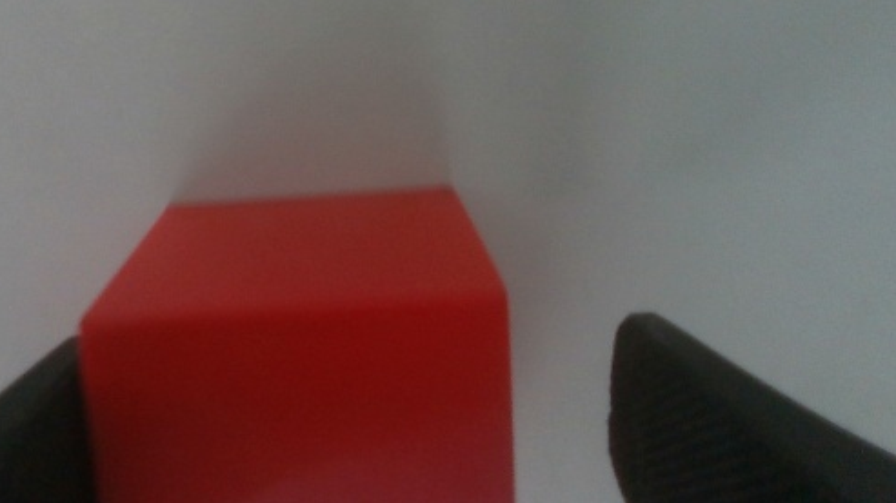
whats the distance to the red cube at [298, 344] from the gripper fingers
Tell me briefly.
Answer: The gap from the gripper tips to the red cube at [298, 344] is around 2.4 cm.
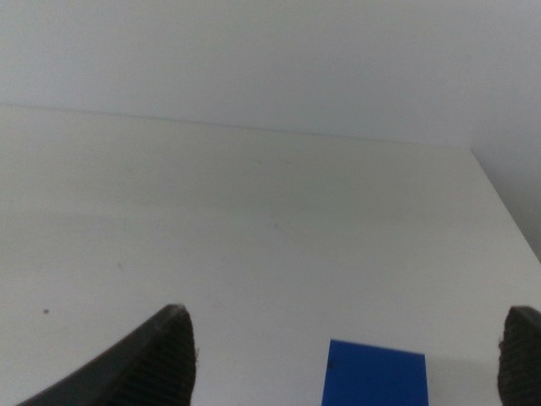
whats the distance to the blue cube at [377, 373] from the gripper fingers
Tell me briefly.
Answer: The gap from the gripper tips to the blue cube at [377, 373] is around 14.8 cm.
